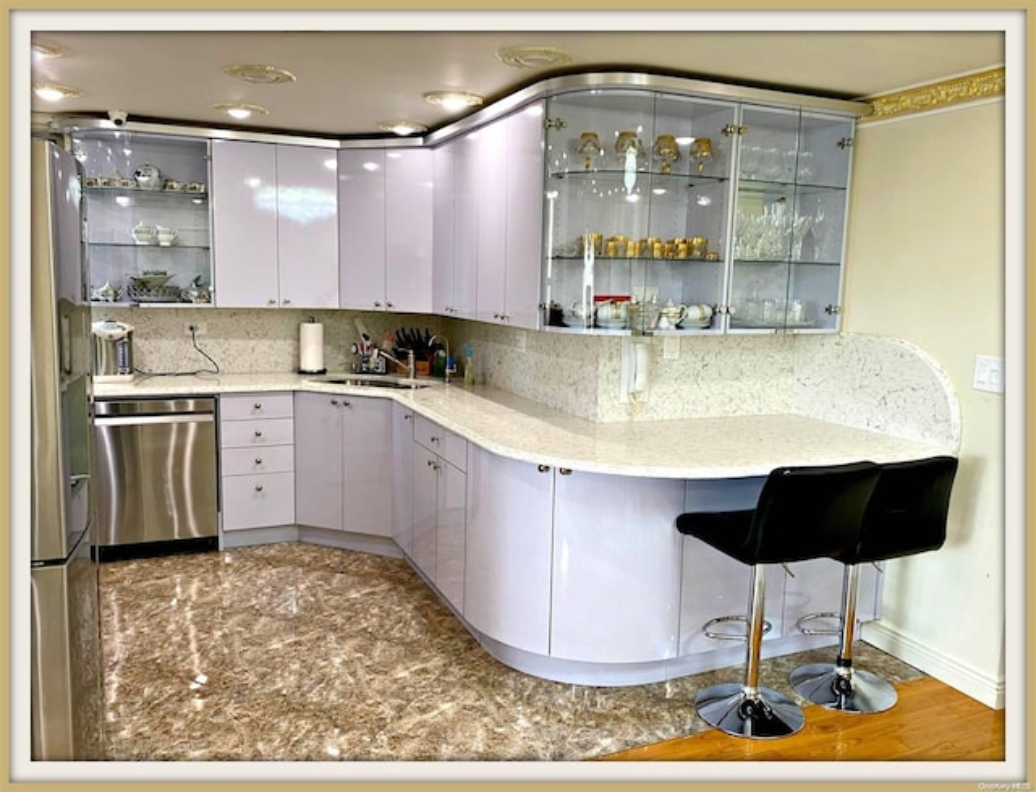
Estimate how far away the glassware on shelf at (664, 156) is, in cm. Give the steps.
Edges: (666, 134), (666, 173)
Real size ≈ 15.6 cm
Size in pixels = 173 − 134 = 39 px
Focal length ≈ 840 px
Distance from the camera = focal length × real size ÷ size in pixels = 840 × 15.6 ÷ 39 = 336.0 cm
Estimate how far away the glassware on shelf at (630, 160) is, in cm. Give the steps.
Edges: (628, 130), (628, 195)
Real size ≈ 25.4 cm
Size in pixels = 195 − 130 = 65 px
Distance from the camera = focal length × real size ÷ size in pixels = 840 × 25.4 ÷ 65 = 328.2 cm
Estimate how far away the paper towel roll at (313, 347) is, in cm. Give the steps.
Edges: (312, 320), (311, 374)
Real size ≈ 32.4 cm
Size in pixels = √((312 − 311)² + (374 − 320)²) = 54 px
Distance from the camera = focal length × real size ÷ size in pixels = 840 × 32.4 ÷ 54 = 504.0 cm
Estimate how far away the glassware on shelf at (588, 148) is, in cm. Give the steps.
Edges: (581, 133), (592, 168)
Real size ≈ 14.3 cm
Size in pixels = √((592 − 581)² + (168 − 133)²) = 37 px
Distance from the camera = focal length × real size ÷ size in pixels = 840 × 14.3 ÷ 37 = 324.6 cm
